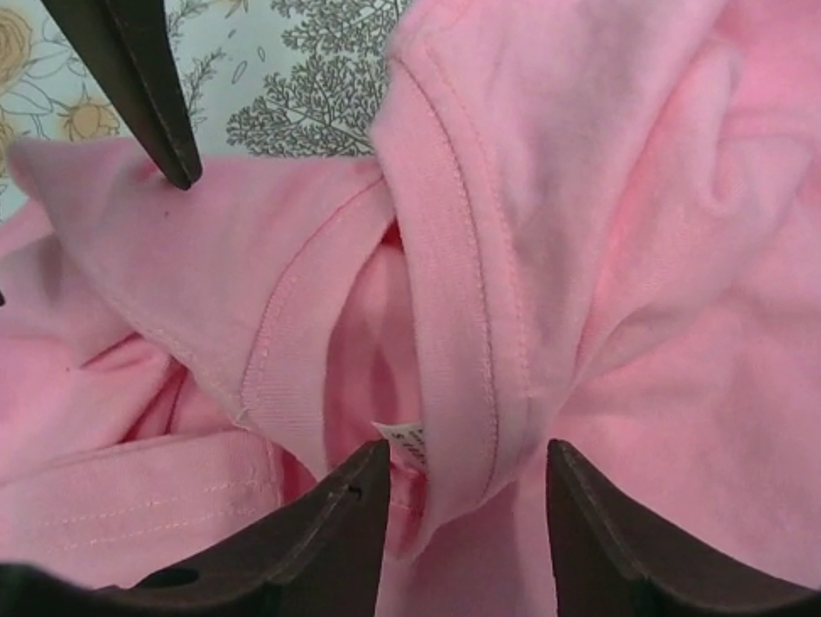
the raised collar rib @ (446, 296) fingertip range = 36 mm
